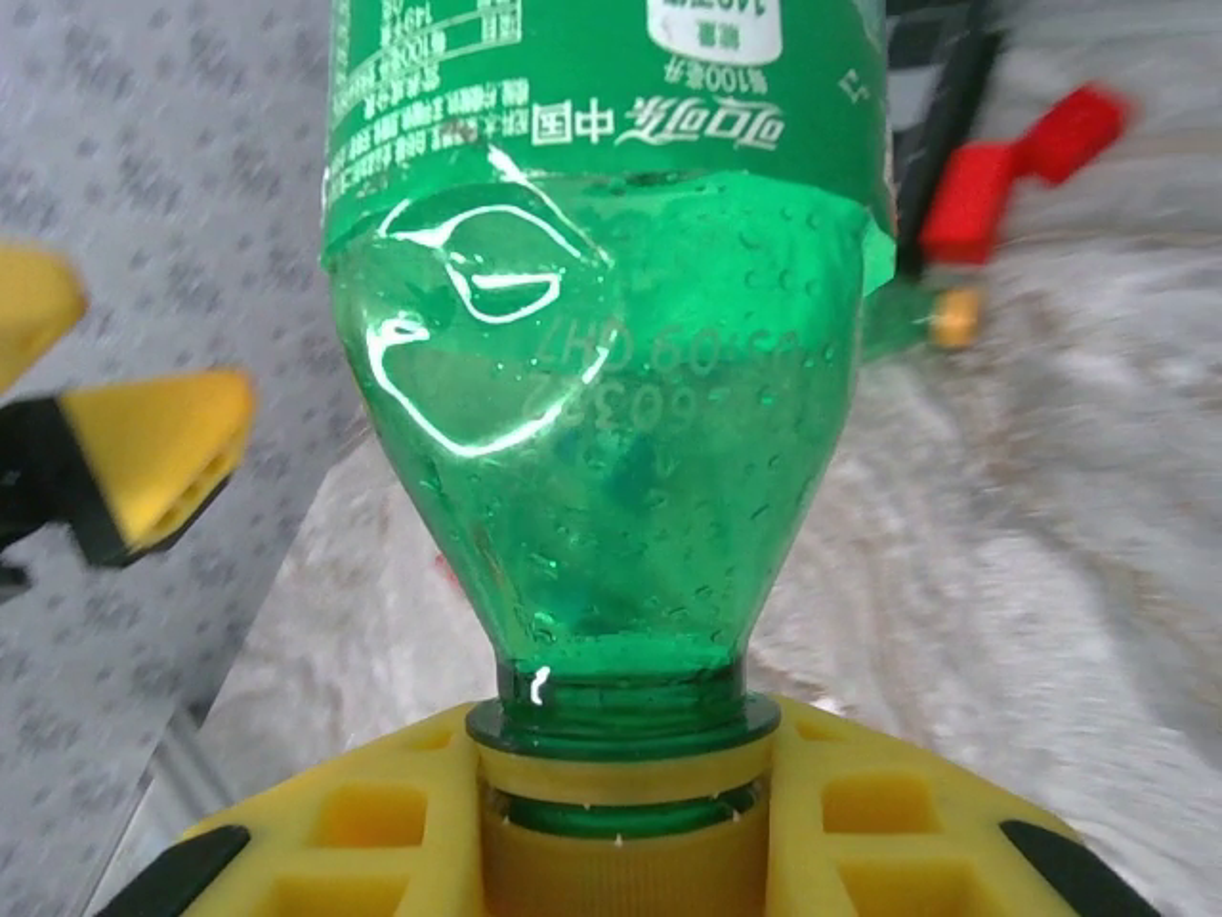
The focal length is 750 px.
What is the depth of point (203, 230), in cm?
63.4
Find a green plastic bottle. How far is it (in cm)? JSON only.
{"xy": [608, 243], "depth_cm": 6.3}
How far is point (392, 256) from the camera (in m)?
0.07
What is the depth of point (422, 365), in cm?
6.7
